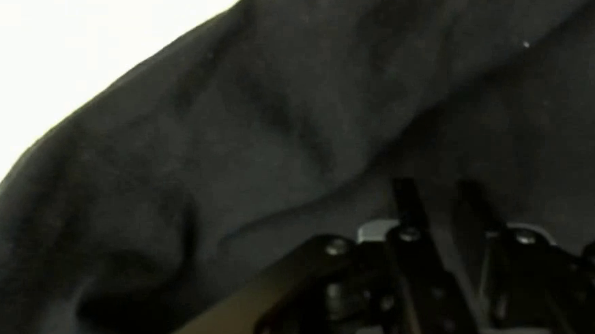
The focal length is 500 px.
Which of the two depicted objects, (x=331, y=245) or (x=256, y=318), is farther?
(x=331, y=245)

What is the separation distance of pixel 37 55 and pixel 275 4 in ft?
0.305

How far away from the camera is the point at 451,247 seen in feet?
0.549

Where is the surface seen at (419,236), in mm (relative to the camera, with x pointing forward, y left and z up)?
(124, -31, -18)

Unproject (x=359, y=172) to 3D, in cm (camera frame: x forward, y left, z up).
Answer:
(16.5, -2.1, -0.2)

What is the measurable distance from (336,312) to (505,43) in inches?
3.78

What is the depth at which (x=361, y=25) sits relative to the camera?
0.149 metres

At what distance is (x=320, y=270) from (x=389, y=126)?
0.211 ft

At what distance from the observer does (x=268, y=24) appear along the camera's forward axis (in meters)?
0.159

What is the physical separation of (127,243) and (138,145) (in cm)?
3.7

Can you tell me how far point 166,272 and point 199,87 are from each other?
0.072 metres

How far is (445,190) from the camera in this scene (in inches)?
6.54

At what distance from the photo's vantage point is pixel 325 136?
0.532ft

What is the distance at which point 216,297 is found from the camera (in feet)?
0.650

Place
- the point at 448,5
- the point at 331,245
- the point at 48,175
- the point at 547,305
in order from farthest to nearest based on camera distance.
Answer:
the point at 48,175
the point at 448,5
the point at 331,245
the point at 547,305

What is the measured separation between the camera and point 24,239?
0.593ft

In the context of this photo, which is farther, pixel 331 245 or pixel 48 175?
pixel 48 175

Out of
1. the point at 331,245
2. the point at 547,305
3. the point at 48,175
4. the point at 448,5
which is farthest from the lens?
the point at 48,175

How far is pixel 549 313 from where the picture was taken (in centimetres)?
9.0

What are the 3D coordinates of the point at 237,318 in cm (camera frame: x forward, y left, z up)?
(9.6, 1.1, -2.8)

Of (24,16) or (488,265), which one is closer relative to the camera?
(488,265)

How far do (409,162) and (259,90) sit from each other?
5.5cm

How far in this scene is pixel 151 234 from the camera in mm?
187
